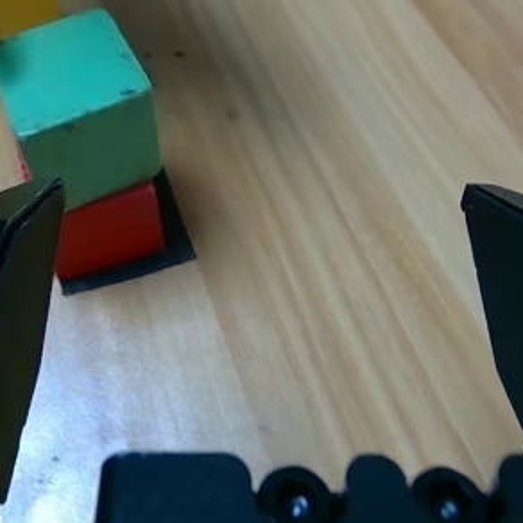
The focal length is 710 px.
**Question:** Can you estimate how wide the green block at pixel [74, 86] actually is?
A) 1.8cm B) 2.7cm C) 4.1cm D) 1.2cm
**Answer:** C

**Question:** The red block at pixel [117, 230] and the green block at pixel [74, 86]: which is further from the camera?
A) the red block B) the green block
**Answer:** A

